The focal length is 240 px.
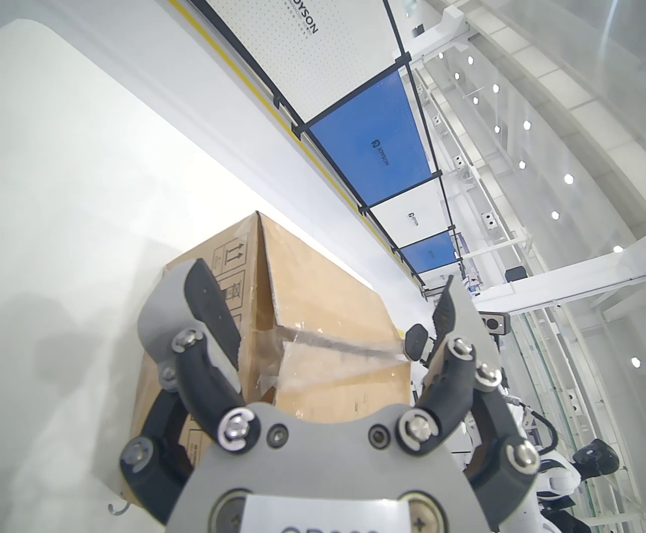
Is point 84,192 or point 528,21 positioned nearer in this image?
point 84,192

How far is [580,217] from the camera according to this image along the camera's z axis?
5.594m

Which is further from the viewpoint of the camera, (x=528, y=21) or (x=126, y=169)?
(x=528, y=21)

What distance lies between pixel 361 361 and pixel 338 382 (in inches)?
2.03

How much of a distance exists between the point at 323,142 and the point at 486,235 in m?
5.757

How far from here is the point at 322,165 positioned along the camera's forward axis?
2663mm

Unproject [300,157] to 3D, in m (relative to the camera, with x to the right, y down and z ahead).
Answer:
(-0.272, -1.049, 2.296)

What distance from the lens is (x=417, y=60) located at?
5.303m

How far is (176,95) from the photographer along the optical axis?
1210 millimetres

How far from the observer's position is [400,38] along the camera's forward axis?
176.3cm

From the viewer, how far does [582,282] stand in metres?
5.409

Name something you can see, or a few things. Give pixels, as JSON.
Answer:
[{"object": "clear tape", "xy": [343, 349]}]

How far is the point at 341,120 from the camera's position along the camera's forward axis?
230.2cm

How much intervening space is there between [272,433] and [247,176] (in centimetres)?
167.3

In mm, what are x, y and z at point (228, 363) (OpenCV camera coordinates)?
(-36, 34, 84)

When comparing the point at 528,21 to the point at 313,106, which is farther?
the point at 528,21

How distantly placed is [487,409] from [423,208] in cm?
383.4

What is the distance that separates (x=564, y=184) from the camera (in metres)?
5.594
